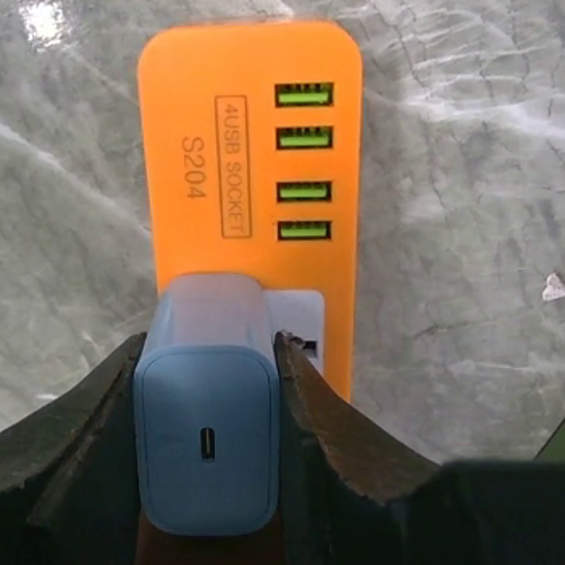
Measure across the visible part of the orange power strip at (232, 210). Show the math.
True size ≈ 4.8 cm
Edges: (150, 210), (357, 210)
Size in pixels = 357 − 150 = 207 px
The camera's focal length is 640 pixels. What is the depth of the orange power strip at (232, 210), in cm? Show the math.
Depth = focal length × true size ÷ size in pixels = 640 × 4.8 ÷ 207 = 14.8 cm
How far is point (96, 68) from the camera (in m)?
0.17
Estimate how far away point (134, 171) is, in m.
0.18
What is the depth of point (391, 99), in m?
0.17
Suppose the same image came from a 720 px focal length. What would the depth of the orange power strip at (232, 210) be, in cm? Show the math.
Depth = focal length × true size ÷ size in pixels = 720 × 4.8 ÷ 207 = 16.7 cm
